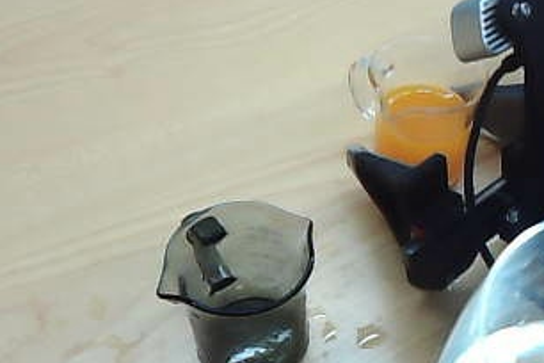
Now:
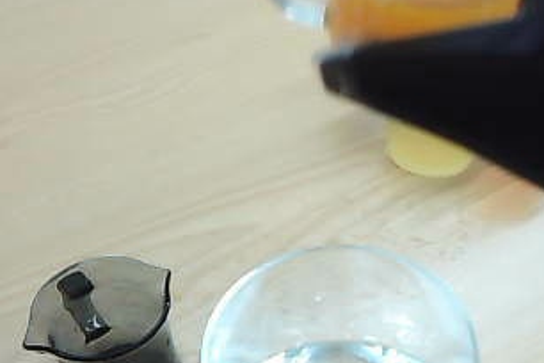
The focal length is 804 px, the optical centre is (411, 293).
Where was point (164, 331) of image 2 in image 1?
[305, 288]
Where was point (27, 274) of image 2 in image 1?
[145, 214]
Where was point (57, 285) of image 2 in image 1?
[189, 230]
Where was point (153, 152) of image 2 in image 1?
[274, 90]
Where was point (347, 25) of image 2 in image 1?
moved
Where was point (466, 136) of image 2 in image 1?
moved
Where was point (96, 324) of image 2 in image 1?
[223, 274]
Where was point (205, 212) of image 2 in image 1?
[329, 159]
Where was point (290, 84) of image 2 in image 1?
[418, 25]
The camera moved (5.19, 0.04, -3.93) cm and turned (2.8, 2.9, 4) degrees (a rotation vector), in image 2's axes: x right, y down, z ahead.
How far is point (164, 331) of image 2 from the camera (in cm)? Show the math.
Same point in image 1: (305, 288)
Lens distortion: small
With the camera's turn undone = (305, 288) rotated by (-2.8, -2.9, -4) degrees = (264, 336)
Shift in x = 264 - 164 = 100 px
Pixels from centre = 264 - 411 = -147 px
Depth = (focal length × move right - pixels from centre × move ahead) / shift = (804 × 5.19 - (-147) × (-3.93)) / 100 = (4172.76 - 577.71) / 100 = 3595.05 / 100 = 36.0 cm
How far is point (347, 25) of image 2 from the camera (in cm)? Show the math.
Same point in image 1: it moved, so can't triangulate
Depth by eye ≈ 20.9 cm
